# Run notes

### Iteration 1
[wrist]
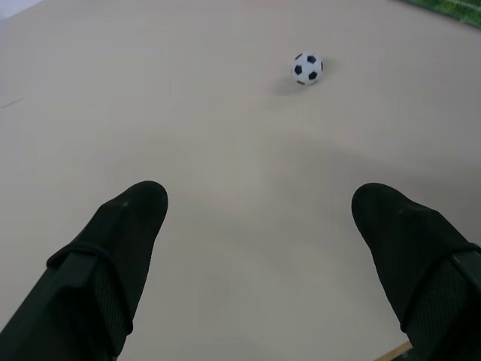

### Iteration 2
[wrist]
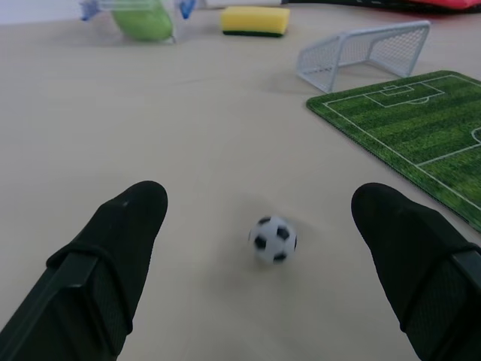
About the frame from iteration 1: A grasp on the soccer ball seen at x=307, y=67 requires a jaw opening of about 2.5 centimeters.
